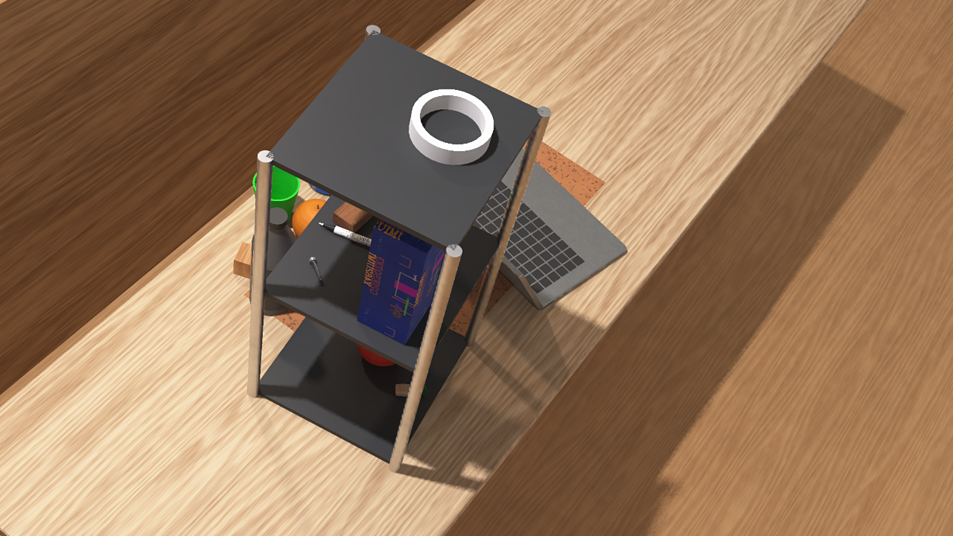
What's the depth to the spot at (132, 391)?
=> 1.65m
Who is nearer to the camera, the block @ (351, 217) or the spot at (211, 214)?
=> the block @ (351, 217)
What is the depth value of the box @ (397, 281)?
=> 1.37m
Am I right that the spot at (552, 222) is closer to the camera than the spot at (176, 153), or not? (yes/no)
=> yes
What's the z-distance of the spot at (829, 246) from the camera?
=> 2.89m
